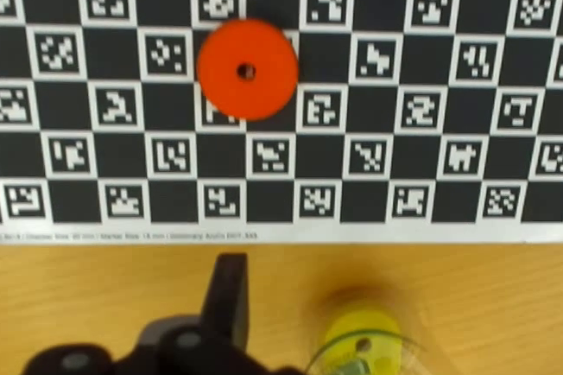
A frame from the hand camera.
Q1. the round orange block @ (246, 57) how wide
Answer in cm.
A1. 3.6

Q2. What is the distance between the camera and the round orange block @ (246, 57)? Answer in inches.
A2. 9.1

